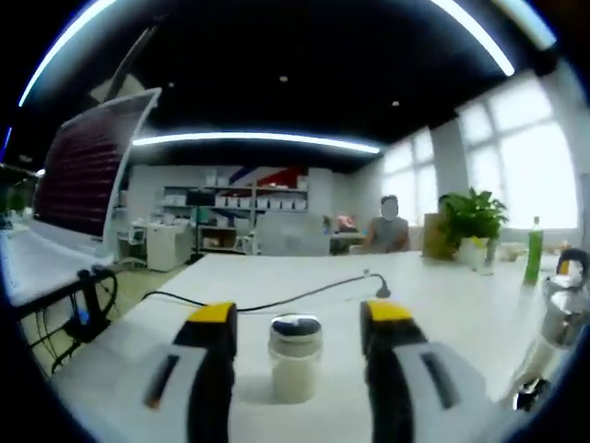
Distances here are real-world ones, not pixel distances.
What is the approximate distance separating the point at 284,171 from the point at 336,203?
1.77 m

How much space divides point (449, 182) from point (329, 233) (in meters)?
2.13

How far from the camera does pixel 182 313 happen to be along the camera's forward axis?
0.27 m

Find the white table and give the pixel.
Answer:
[462,304]

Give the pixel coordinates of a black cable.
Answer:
(262, 306)

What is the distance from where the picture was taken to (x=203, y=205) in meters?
3.39

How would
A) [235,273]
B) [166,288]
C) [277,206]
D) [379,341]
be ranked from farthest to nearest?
[277,206] → [235,273] → [166,288] → [379,341]

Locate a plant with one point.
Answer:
(472,219)

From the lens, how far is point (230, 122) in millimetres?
3086

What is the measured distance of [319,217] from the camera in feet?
4.76

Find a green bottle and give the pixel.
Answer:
(533, 249)

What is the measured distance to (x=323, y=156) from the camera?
5339mm

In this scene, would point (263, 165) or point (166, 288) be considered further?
point (263, 165)

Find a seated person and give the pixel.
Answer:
[384, 231]

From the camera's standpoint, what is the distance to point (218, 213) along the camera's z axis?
4.90 meters

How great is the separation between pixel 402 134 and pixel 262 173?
3.73 m

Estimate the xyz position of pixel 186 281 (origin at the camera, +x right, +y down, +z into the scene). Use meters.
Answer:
(-0.312, 0.172, 0.440)

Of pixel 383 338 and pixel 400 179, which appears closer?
pixel 383 338

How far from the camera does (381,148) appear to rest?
3929 mm

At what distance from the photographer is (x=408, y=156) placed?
10.517 ft

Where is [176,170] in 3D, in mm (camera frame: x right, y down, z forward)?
(-3603, -1415, 4620)

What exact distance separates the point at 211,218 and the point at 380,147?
4630 mm
